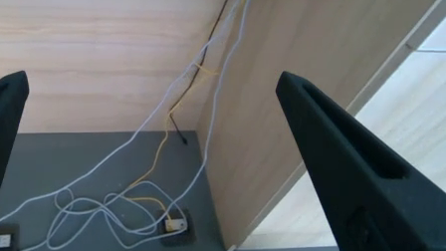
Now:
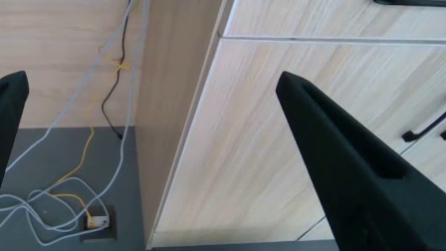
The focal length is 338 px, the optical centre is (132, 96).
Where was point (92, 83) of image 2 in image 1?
[165, 88]
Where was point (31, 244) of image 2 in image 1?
[113, 247]
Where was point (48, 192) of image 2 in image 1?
[123, 196]
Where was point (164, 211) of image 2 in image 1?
[272, 213]
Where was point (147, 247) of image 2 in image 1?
[229, 250]
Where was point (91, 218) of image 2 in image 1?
[169, 221]
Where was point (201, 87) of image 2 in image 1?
[377, 96]
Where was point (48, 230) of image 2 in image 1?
[129, 233]
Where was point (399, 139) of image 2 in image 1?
out of view
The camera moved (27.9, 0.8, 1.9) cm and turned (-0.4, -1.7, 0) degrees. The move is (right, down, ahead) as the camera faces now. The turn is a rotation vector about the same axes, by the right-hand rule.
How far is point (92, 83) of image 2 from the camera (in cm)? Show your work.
Same point in image 1: (165, 88)
Lens distortion: small
Corrected for the turn = (165, 88) rotated by (0.4, 1.7, 0) degrees = (175, 86)
Parallax in x = 175 - 92 = 83 px
Pixels from centre = 175 - 132 = 43 px
Depth = (focal length * move right - pixels from centre * move ahead) / parallax = (338 * 27.9 - 43 * 1.9) / 83 = (9430.2 - 81.7) / 83 = 9348.5 / 83 = 112.6 cm
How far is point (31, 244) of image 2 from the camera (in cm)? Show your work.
Same point in image 1: (113, 247)
Lens distortion: small
Corrected for the turn = (113, 247) rotated by (0.4, 1.7, 0) degrees = (123, 244)
Parallax in x = 123 - 31 = 92 px
Pixels from centre = 123 - 132 = -9 px
Depth = (focal length * move right - pixels from centre * move ahead) / parallax = (338 * 27.9 - (-9) * 1.9) / 92 = (9430.2 - (-17.1)) / 92 = 9447.3 / 92 = 102.7 cm
